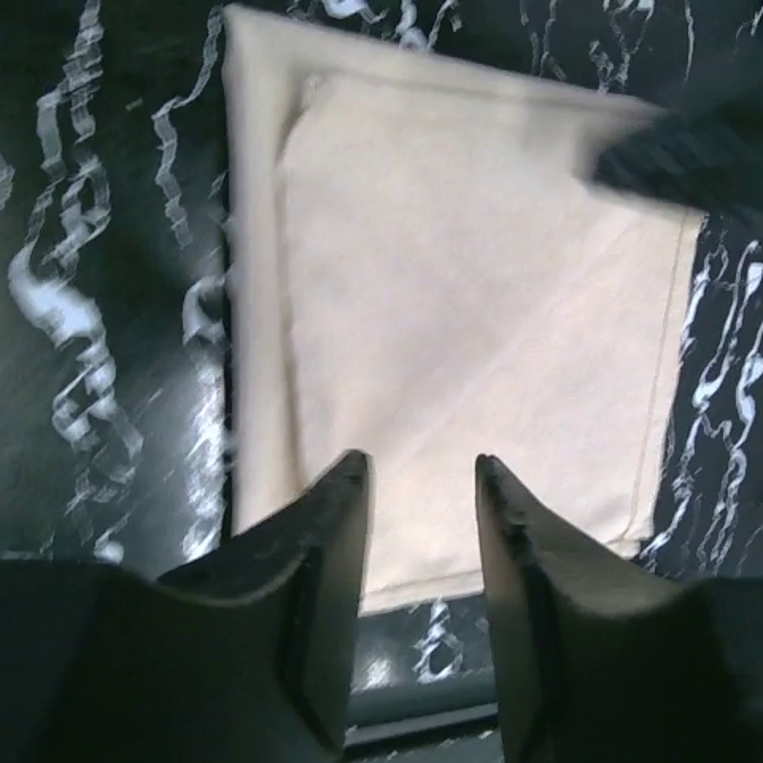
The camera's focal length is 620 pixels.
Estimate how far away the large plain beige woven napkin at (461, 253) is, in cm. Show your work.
Real size ≈ 25.5 cm
Endpoints: (458, 62), (469, 591)
Apparent size = √((469 − 458)² + (591 − 62)²) = 529 px
Distance from the camera = focal length × real size / apparent size = 620 × 25.5 / 529 = 29.9 cm
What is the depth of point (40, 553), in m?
0.230
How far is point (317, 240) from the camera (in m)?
0.247
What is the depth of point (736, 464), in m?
0.418
